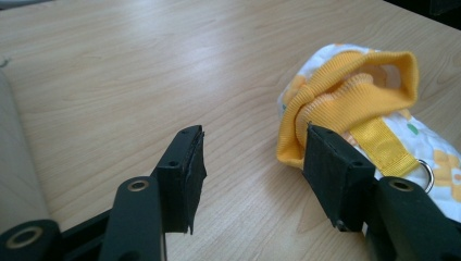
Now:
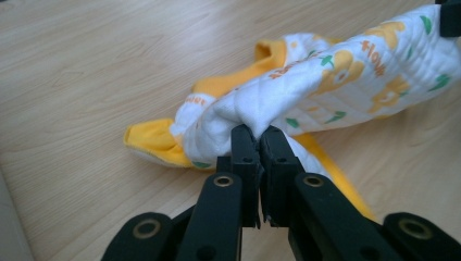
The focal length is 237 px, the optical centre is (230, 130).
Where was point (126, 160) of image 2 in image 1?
[133, 124]
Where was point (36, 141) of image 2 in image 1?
[54, 106]
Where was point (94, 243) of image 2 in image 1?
[98, 187]
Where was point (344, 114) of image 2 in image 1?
moved
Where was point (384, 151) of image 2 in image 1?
hidden
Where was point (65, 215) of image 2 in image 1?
[74, 164]
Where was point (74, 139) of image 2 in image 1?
[88, 106]
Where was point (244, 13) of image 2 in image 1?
[246, 21]
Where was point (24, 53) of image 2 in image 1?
[51, 41]
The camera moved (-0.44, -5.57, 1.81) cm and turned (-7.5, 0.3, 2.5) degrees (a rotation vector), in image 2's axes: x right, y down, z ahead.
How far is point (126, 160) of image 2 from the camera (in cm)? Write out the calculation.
In image 1: (133, 124)
Lens distortion: small
Without the rotation = (133, 124) rotated by (7.5, -0.3, -2.5) degrees = (130, 97)
Disparity in y = 97 − 160 = -63 px
Pixels from centre = 97 − 130 = -33 px
Depth = (focal length × move down − pixels from centre × move ahead) ÷ disparity = (237 × (-5.57) − (-33) × 1.81) ÷ (-63) = (-1320.09 − (-59.73)) ÷ (-63) = -1260.36 ÷ (-63) = 20.0 cm
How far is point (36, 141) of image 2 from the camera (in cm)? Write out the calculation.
In image 1: (54, 106)
Lens distortion: small
Without the rotation = (54, 106) rotated by (7.5, -0.3, -2.5) degrees = (47, 82)
Disparity in y = 82 − 141 = -59 px
Pixels from centre = 82 − 130 = -48 px
Depth = (focal length × move down − pixels from centre × move ahead) ÷ disparity = (237 × (-5.57) − (-48) × 1.81) ÷ (-59) = (-1320.09 − (-86.88)) ÷ (-59) = -1233.21 ÷ (-59) = 20.9 cm
